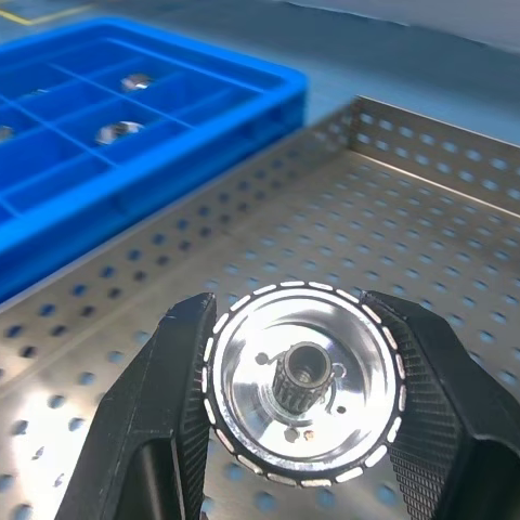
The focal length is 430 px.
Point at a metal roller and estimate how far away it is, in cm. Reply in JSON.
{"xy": [303, 390], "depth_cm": 7.6}
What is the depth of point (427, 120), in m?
0.281
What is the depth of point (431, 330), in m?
0.080
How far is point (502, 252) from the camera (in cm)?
25.2
